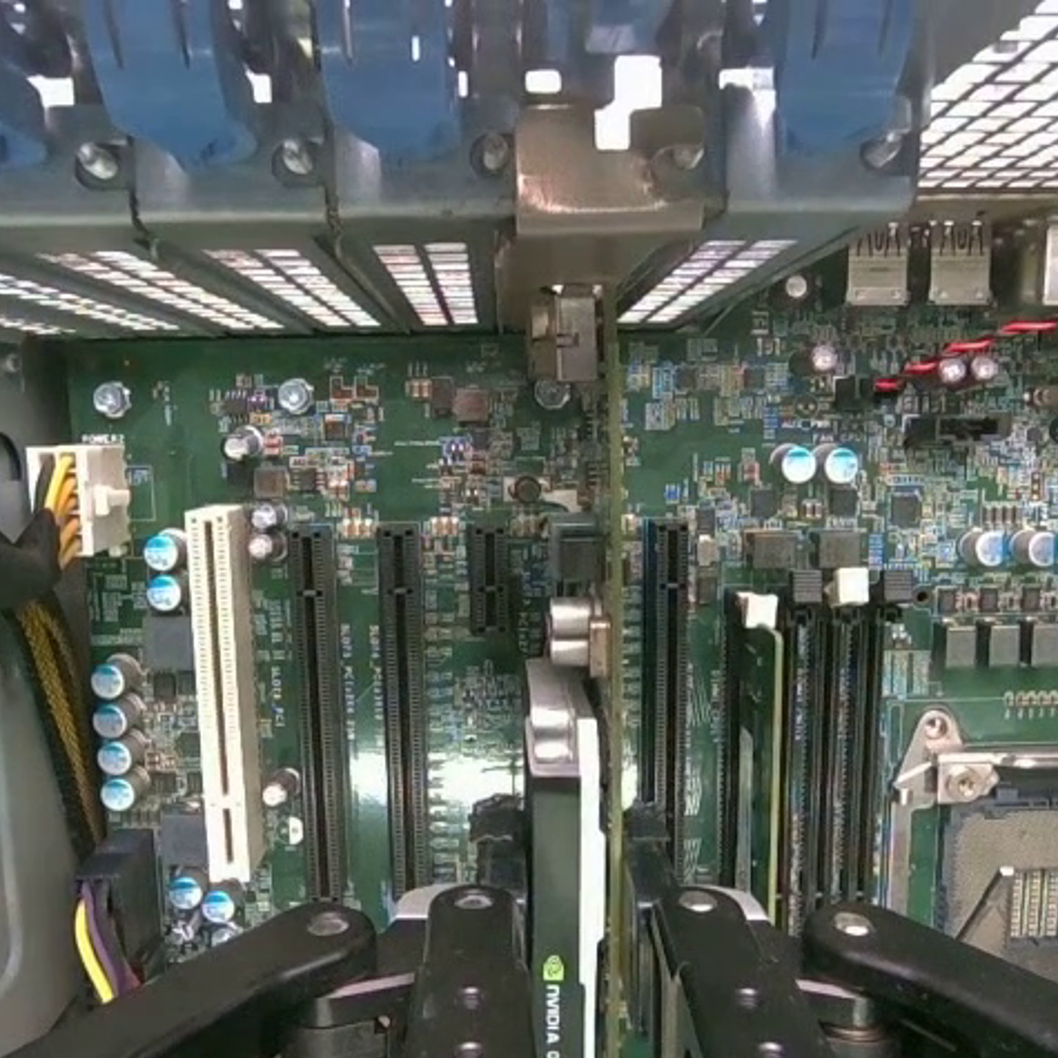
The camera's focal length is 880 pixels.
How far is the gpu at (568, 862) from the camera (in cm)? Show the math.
Physical size ≈ 1.2 cm
Edges: (529, 863), (605, 862)
Size in pixels = √((605 - 529)² + (863 - 862)²) = 76 px
Distance from the camera = focal length · physical size / size in pixels = 880 · 1.2 / 76 = 13.9 cm
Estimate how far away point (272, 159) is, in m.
0.090
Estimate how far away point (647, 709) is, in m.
0.209
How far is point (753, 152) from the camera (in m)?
0.091
